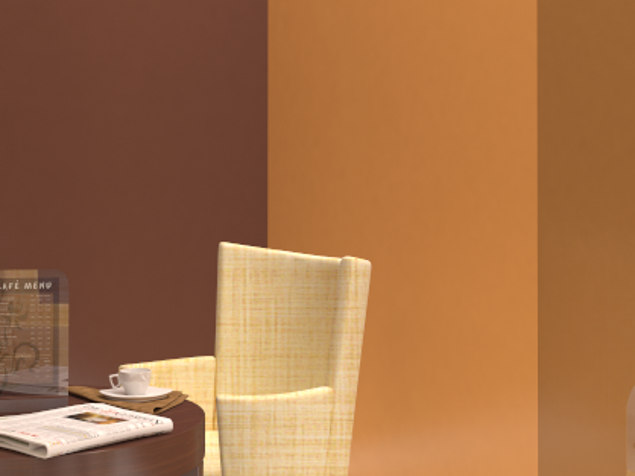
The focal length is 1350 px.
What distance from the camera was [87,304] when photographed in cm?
488

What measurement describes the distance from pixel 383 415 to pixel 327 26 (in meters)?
1.41

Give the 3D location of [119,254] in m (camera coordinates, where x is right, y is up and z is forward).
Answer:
(-0.72, -0.06, 4.94)

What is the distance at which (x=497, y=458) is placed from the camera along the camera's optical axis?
4238mm

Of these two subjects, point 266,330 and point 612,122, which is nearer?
point 612,122

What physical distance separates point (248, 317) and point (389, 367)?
76 centimetres

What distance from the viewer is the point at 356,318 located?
11.9ft

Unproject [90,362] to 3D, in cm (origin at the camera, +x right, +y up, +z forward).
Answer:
(-82, -44, 490)

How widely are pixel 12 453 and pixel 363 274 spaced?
1.17m

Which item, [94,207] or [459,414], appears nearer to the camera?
[459,414]

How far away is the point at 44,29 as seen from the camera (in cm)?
472

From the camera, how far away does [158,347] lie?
5.05 meters

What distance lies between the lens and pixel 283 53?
17.0ft

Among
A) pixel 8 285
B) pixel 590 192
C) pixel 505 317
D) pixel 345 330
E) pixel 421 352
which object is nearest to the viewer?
pixel 8 285

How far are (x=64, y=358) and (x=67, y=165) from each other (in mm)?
1687

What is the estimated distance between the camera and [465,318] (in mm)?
4338

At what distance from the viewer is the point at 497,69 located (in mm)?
4160

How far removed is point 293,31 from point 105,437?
8.49ft

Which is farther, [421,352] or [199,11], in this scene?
[199,11]

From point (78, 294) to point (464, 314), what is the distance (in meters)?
1.42

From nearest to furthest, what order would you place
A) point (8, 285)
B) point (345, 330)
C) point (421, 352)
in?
point (8, 285), point (345, 330), point (421, 352)

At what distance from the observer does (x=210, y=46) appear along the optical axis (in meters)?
5.11

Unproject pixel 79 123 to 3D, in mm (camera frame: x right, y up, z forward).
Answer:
(-854, 410, 4818)
